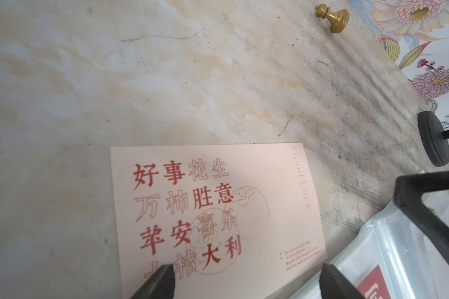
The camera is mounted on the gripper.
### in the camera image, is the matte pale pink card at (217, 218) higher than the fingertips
Yes.

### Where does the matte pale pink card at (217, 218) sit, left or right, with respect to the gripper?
Left.

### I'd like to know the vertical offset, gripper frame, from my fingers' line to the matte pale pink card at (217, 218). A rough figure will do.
Up 6 mm.

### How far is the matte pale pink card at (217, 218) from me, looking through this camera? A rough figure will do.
Roughly 120 mm.

